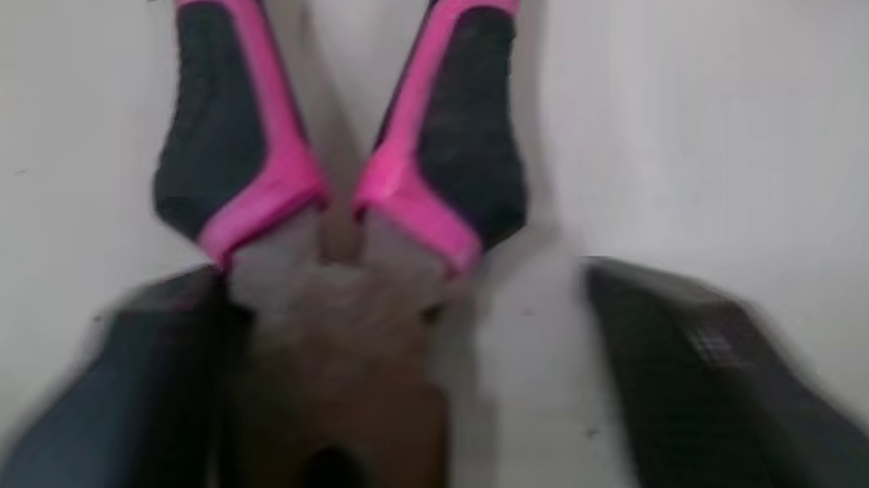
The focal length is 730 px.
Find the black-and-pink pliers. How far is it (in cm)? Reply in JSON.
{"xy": [335, 438], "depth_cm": 8.1}
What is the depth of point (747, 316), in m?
0.08
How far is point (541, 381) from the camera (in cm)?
8.9
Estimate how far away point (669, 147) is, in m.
0.10
